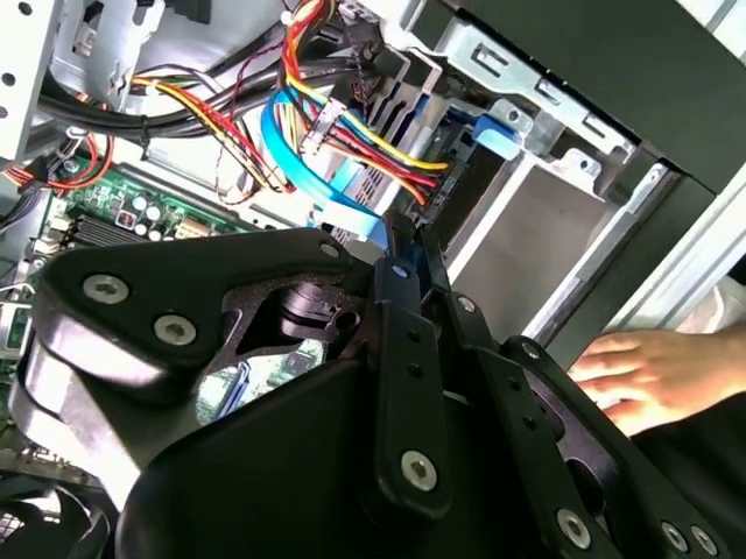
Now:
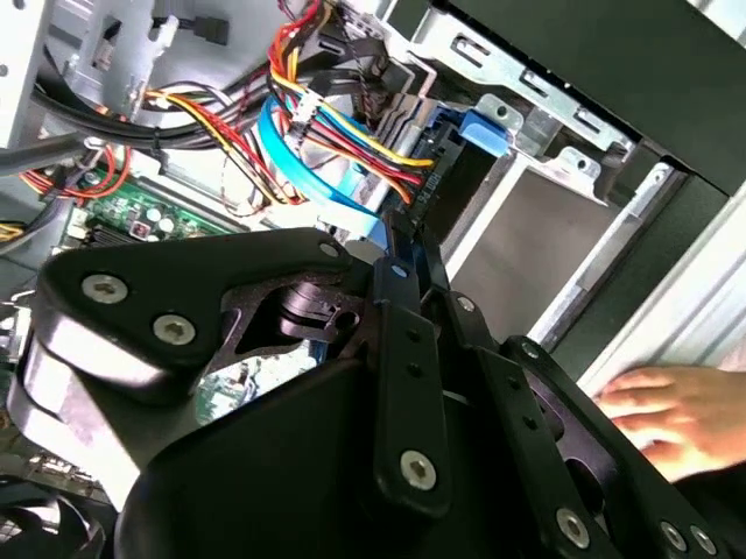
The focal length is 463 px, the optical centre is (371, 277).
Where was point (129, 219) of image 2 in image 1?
[114, 208]
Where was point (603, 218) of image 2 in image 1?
[601, 215]
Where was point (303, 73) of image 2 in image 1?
[301, 63]
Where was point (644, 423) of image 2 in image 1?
[612, 384]
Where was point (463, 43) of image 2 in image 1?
[483, 54]
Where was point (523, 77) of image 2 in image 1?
[538, 86]
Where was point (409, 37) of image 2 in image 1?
[431, 47]
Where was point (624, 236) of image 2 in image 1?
[620, 232]
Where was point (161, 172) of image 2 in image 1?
[144, 158]
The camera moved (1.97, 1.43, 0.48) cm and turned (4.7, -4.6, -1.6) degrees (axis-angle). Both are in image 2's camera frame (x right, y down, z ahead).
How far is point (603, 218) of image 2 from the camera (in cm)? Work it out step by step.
Match in image 1: (601, 215)
Lens distortion: small
Corrected for the turn = (601, 215) rotated by (-4.7, 4.6, 1.6) degrees = (649, 259)
Parallax in x = 649 - 603 = 46 px
Pixels from centre = 649 - 371 = 278 px
Depth = (focal length * move right - pixels from centre * move ahead) / parallax = (463 * 1.97 - 278 * 0.48) / 46 = (912.11 - 133.44) / 46 = 778.67 / 46 = 16.9 cm
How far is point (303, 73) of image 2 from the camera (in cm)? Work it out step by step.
Match in image 1: (301, 63)
Lens distortion: small
Corrected for the turn = (301, 63) rotated by (-4.7, 4.6, 1.6) degrees = (346, 108)
Parallax in x = 346 - 303 = 43 px
Pixels from centre = 346 - 371 = -25 px
Depth = (focal length * move right - pixels from centre * move ahead) / parallax = (463 * 1.97 - (-25) * 0.48) / 43 = (912.11 - (-12)) / 43 = 924.11 / 43 = 21.5 cm
